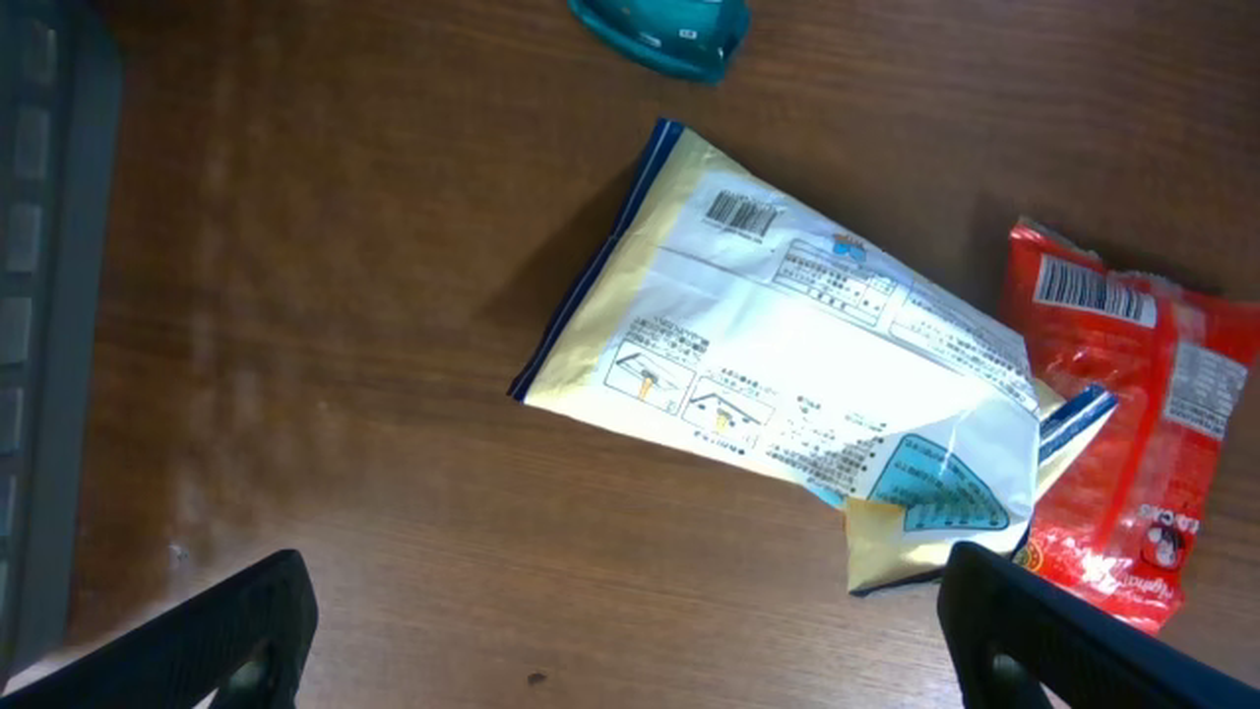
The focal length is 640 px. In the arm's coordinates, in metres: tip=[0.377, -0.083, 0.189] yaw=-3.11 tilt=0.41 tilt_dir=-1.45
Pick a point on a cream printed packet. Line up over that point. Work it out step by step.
Cream printed packet: pixel (788, 353)
Spot straight below the gripper: (646, 423)
Offset right in the picture: about 0.053 m
Offset up in the picture: about 0.028 m
Picture right, in the arm's axes = (cos(yaw), sin(yaw)) = (cos(-3.11), sin(-3.11)) = (-1.000, -0.032)
Picture up, in the arm's axes = (-sin(yaw), cos(yaw)) = (0.032, -1.000)
Move = offset right * picture right + offset up * picture up = 0.053 * (-1.000, -0.032) + 0.028 * (0.032, -1.000) = (-0.052, -0.030) m
Goal = tip + move = (0.377, -0.083) + (-0.052, -0.030) = (0.325, -0.113) m
Distance to move = sqrt((-0.052)^2 + (-0.030)^2) = 0.060 m
Lined up already (within 0.02 m)? 0.060 >= 0.02, so no
